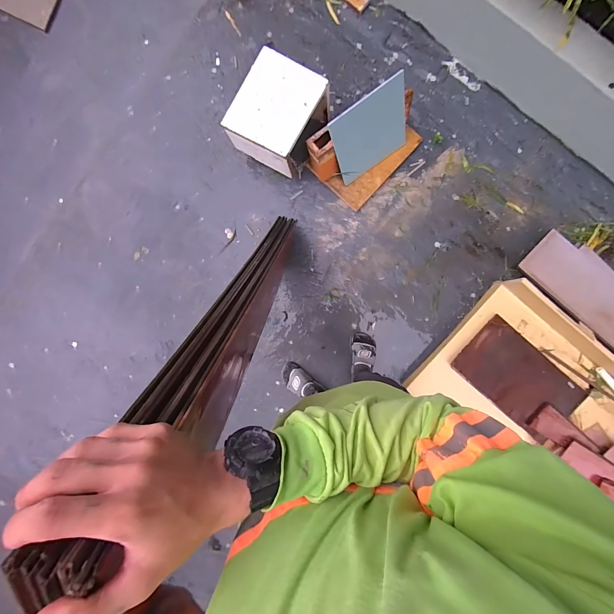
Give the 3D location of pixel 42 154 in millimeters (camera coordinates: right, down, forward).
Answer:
(-1186, -682, 1342)

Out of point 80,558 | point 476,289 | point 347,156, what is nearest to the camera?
point 80,558

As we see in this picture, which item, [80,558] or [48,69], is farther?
[48,69]

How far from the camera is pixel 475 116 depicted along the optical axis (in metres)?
1.23

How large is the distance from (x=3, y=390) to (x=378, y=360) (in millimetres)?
1879

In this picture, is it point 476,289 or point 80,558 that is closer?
point 80,558

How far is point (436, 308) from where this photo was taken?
1.29 meters

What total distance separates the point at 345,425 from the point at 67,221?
1633mm

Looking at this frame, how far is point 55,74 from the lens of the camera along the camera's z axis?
129.2 cm

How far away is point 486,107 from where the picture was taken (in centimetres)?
122.8

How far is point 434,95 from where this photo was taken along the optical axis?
1.24 metres

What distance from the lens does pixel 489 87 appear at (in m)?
1.22

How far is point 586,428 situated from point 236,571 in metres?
1.56

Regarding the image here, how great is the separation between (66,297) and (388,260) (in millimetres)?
1475

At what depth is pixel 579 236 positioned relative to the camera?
1.24m

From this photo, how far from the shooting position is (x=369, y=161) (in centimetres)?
121.3

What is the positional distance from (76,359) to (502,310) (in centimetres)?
192.2

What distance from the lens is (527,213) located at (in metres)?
1.24

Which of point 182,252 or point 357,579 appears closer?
point 357,579

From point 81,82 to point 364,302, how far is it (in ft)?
5.06

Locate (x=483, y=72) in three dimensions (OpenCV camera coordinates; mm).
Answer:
(741, -985, 1260)

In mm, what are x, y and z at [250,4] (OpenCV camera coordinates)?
(-233, -1256, 1245)

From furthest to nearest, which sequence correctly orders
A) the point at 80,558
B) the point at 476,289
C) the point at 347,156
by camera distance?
1. the point at 476,289
2. the point at 347,156
3. the point at 80,558
